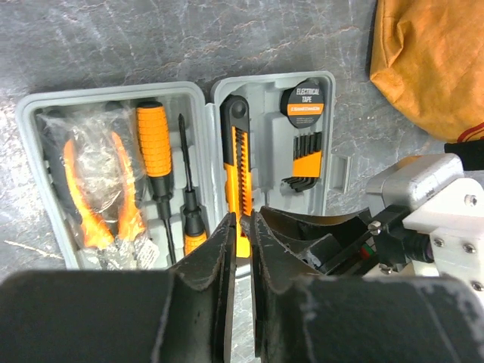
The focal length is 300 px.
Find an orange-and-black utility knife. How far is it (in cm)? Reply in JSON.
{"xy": [234, 109], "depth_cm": 24.1}
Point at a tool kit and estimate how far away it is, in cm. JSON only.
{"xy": [128, 160], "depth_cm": 21.4}
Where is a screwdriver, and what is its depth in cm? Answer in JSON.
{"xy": [153, 131], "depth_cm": 21.6}
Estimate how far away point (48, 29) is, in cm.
18.7
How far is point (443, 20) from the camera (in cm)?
25.8
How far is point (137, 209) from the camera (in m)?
0.23
